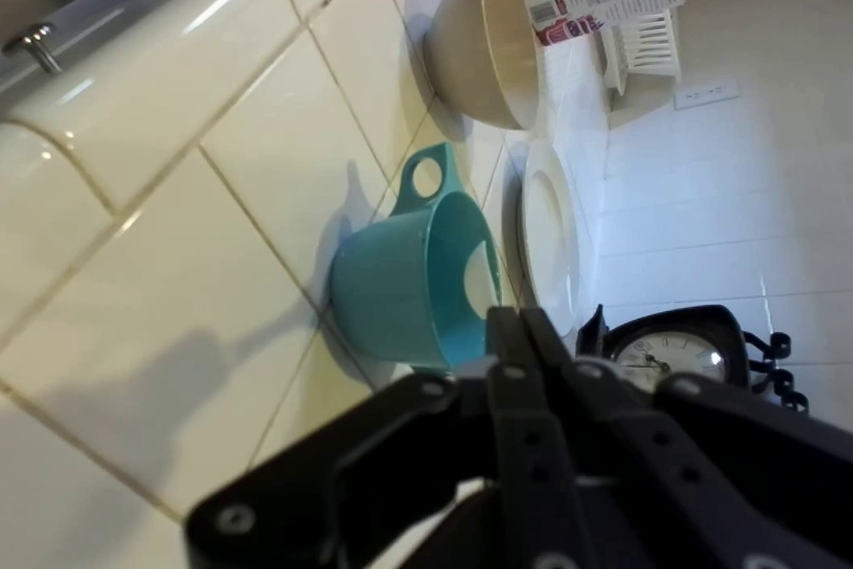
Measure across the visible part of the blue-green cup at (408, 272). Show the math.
True span ≈ 10.2 cm
Edge pixels: (328, 310), (492, 234)
Span in the image = √((492 - 328)² + (310 - 234)²) = 181 px
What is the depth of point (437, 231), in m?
0.32
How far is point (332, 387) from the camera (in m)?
0.29
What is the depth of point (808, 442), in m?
0.10
